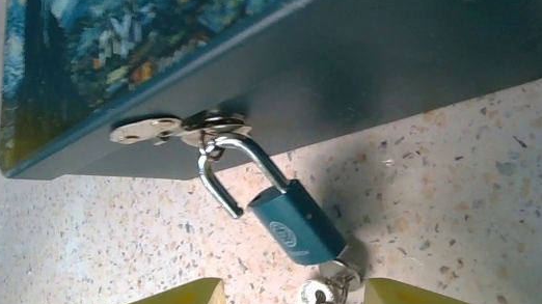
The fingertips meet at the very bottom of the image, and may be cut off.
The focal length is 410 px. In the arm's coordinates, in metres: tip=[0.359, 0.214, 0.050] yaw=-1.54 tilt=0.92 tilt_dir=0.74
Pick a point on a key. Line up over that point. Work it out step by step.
Key: pixel (353, 280)
Going straight down, the gripper lands at: (379, 280)
Offset right in the picture ~ -0.009 m
Offset up in the picture ~ -0.001 m
Picture right, in the arm's axes = (cos(yaw), sin(yaw)) = (cos(-1.54), sin(-1.54)) = (0.031, -1.000)
Picture up, in the arm's axes = (-sin(yaw), cos(yaw)) = (1.000, 0.031)
Move = offset right * picture right + offset up * picture up = -0.009 * (0.031, -1.000) + (-0.001) * (1.000, 0.031) = (-0.001, 0.009) m
Goal = tip + move = (0.359, 0.214) + (-0.001, 0.009) = (0.358, 0.223) m
Distance to move = sqrt((-0.001)**2 + 0.009**2) = 0.009 m
Lined up already (within 0.02 m)? 0.009 < 0.02, so yes
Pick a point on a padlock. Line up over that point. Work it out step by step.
Padlock: pixel (294, 224)
Going straight down, the gripper lands at: (379, 280)
Offset right in the picture ~ -0.015 m
Offset up in the picture ~ 0.016 m
Picture right, in the arm's axes = (cos(yaw), sin(yaw)) = (cos(-1.54), sin(-1.54)) = (0.031, -1.000)
Picture up, in the arm's axes = (-sin(yaw), cos(yaw)) = (1.000, 0.031)
Move = offset right * picture right + offset up * picture up = -0.015 * (0.031, -1.000) + 0.016 * (1.000, 0.031) = (0.016, 0.015) m
Goal = tip + move = (0.359, 0.214) + (0.016, 0.015) = (0.375, 0.229) m
Distance to move = sqrt(0.016**2 + 0.015**2) = 0.022 m
Lined up already (within 0.02 m)? 0.022 >= 0.02, so no
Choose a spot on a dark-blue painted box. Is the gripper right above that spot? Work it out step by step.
Dark-blue painted box: pixel (266, 19)
Going straight down, the gripper lands at: (379, 280)
Offset right in the picture ~ 0.025 m (measured parallel to the ground, though from here the point appears left of the landing spot)
Offset up in the picture ~ 0.045 m
Picture right, in the arm's axes = (cos(yaw), sin(yaw)) = (cos(-1.54), sin(-1.54)) = (0.031, -1.000)
Picture up, in the arm's axes = (-sin(yaw), cos(yaw)) = (1.000, 0.031)
Move = offset right * picture right + offset up * picture up = 0.025 * (0.031, -1.000) + 0.045 * (1.000, 0.031) = (0.046, -0.024) m
Goal = tip + move = (0.359, 0.214) + (0.046, -0.024) = (0.405, 0.190) m
Distance to move = sqrt(0.046**2 + (-0.024)**2) = 0.052 m
Lined up (within 0.02 m)? 0.052 >= 0.02, so no
